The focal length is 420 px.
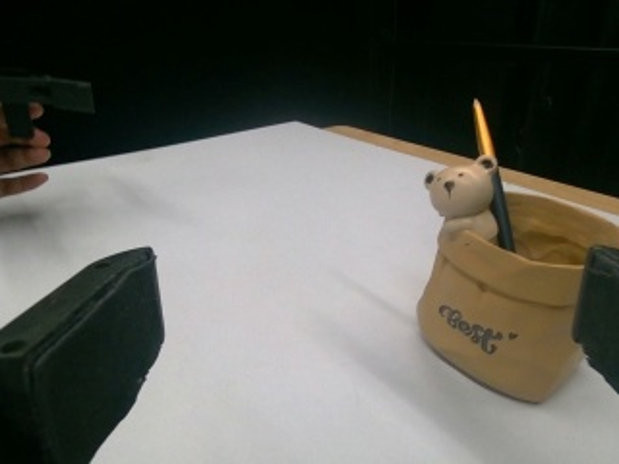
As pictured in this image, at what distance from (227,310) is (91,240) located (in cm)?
16.2

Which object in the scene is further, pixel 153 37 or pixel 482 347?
pixel 153 37

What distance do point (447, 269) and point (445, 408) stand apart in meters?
0.06

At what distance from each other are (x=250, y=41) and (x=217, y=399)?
1.02m

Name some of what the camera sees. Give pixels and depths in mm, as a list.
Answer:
- pencil [503,219]: 195 mm
- cup [509,310]: 173 mm

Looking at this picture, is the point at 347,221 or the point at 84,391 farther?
the point at 347,221

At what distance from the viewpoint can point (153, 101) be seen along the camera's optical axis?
91.3cm

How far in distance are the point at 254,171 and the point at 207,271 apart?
220 millimetres

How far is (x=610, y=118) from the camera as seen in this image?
61.47 inches

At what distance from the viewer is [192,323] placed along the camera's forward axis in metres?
0.25

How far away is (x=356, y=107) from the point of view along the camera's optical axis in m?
1.47

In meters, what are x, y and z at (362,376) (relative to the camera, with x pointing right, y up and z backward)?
(0.027, -0.073, -0.211)

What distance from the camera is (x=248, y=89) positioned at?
1091mm

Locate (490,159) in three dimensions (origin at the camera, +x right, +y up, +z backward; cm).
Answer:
(8.0, 3.2, -18.2)

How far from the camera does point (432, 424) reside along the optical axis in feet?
0.60

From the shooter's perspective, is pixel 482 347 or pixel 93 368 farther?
pixel 482 347

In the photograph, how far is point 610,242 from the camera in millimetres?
181

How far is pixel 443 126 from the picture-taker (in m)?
1.56
